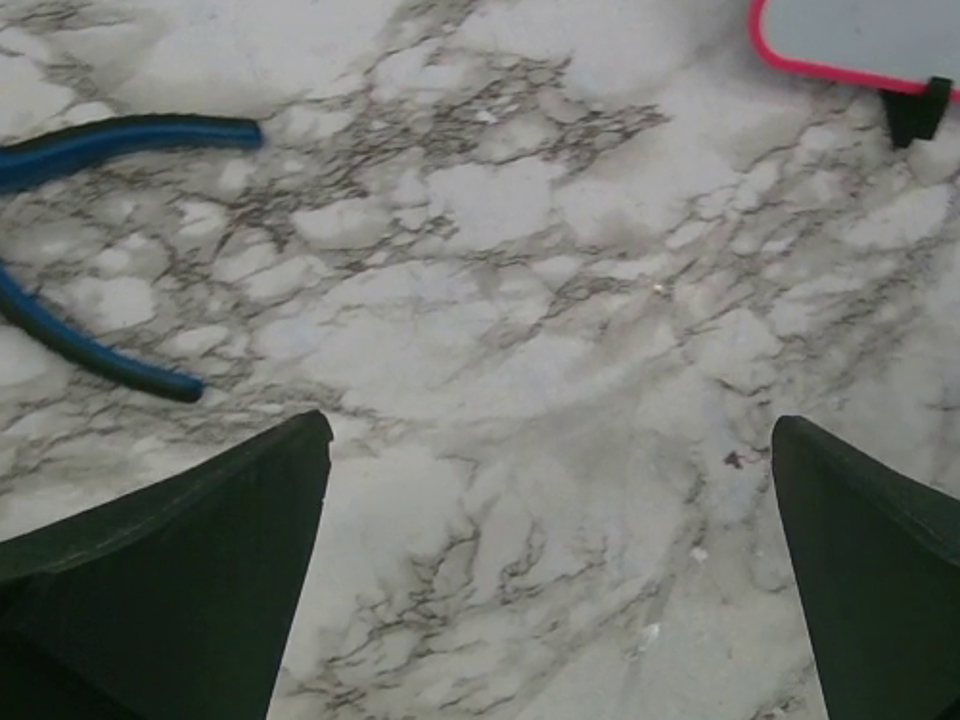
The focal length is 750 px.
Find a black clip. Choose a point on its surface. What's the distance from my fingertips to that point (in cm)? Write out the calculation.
Where the fingertips would meet: pixel (549, 434), depth ~ 14.9 cm
Black clip: pixel (914, 113), depth ~ 38.6 cm
Forward = object depth - fingertip depth = 38.6 - 14.9 = 23.7 cm
Right of the fingertips ~ 17.8 cm
Down from the fingertips ~ -13.5 cm
Distance = sqrt(forward**2 + right**2 + down**2) = sqrt(23.7**2 + 17.8**2 + (-13.5)**2) = 32.6 cm
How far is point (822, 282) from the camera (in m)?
0.378
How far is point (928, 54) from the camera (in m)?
0.372
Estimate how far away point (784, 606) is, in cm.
34.1
